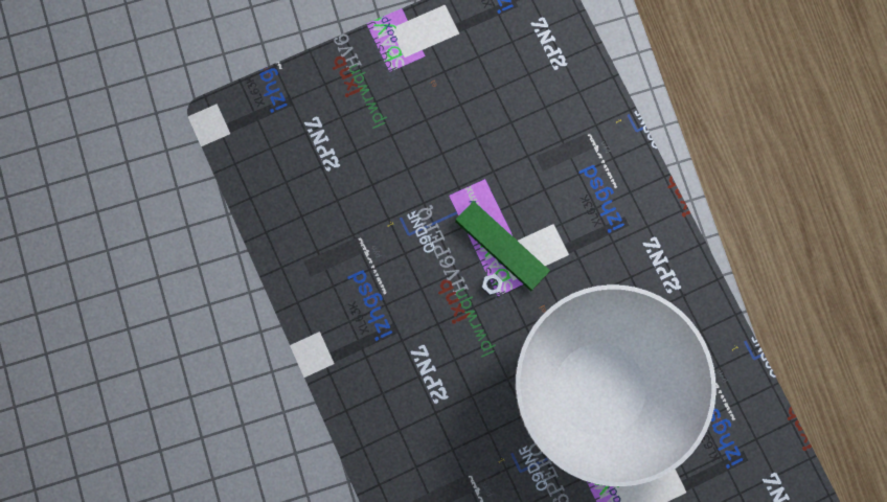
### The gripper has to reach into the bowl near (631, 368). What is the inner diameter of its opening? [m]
0.15

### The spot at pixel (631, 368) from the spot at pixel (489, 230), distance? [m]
0.17

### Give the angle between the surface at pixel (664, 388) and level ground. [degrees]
49

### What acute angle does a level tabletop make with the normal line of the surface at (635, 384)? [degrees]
90

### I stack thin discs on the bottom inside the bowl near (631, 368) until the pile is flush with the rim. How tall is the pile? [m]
0.08

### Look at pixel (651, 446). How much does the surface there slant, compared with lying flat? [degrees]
56

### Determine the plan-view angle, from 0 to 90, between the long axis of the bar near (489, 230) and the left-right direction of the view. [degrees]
43

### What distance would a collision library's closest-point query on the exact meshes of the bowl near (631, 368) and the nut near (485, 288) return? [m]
0.06

